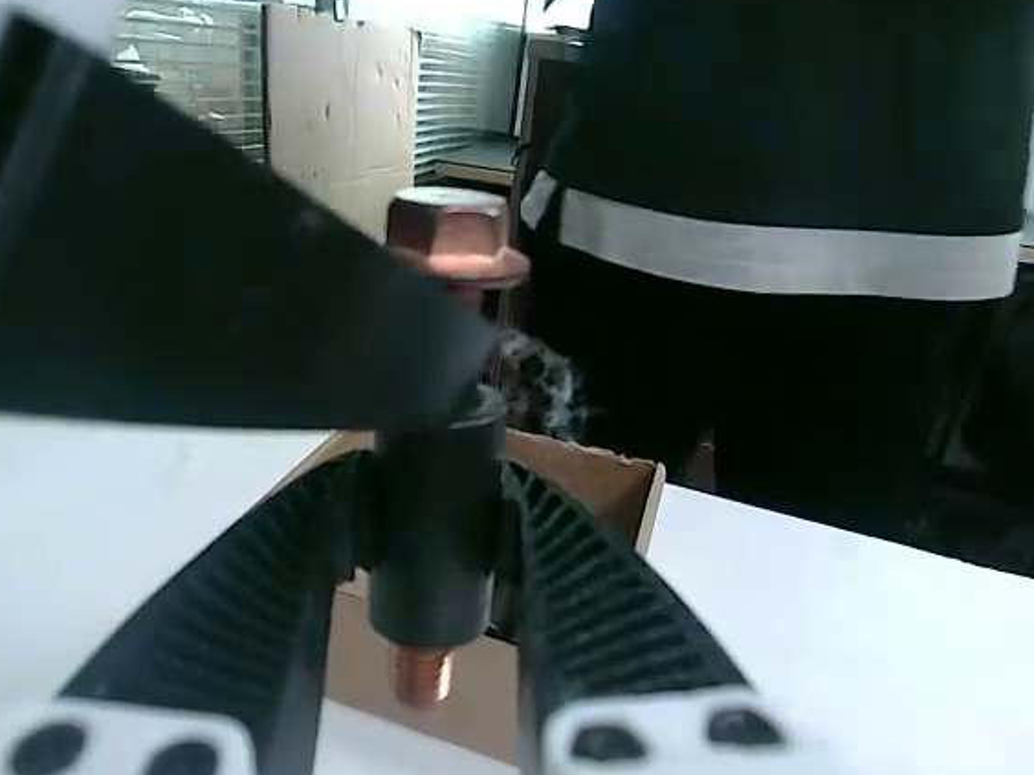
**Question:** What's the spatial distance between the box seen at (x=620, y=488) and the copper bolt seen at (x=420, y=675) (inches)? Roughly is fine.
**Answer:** 11 inches

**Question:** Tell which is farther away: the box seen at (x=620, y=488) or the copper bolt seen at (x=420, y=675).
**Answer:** the box

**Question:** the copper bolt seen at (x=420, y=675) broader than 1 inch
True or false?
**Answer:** false

